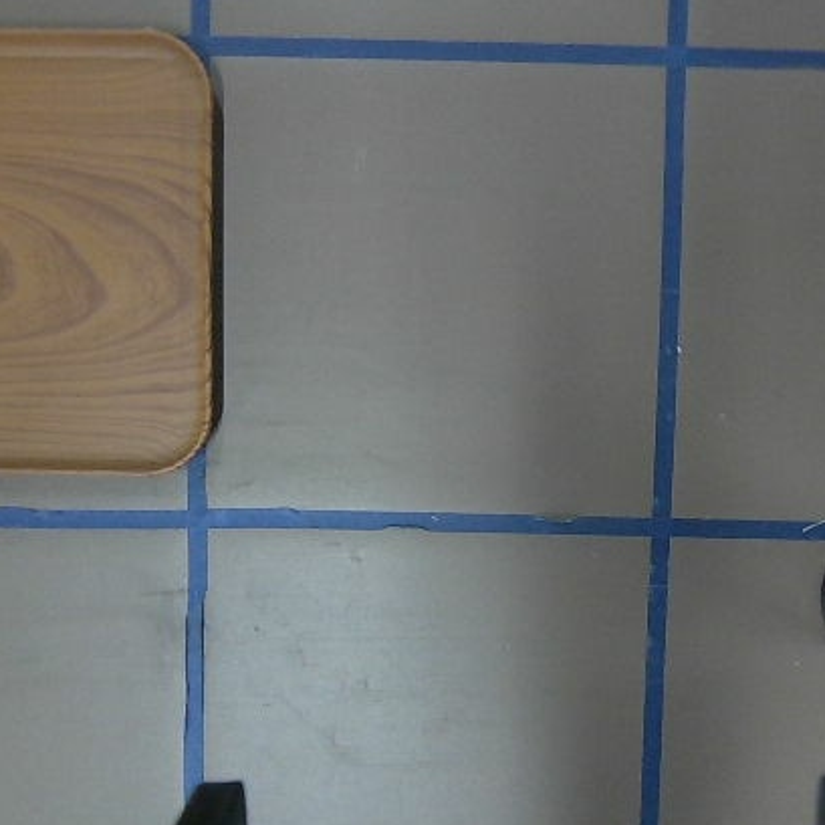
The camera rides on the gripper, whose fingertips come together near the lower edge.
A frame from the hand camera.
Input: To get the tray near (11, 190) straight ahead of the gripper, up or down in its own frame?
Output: up
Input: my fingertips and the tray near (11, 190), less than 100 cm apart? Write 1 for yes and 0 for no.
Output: 1
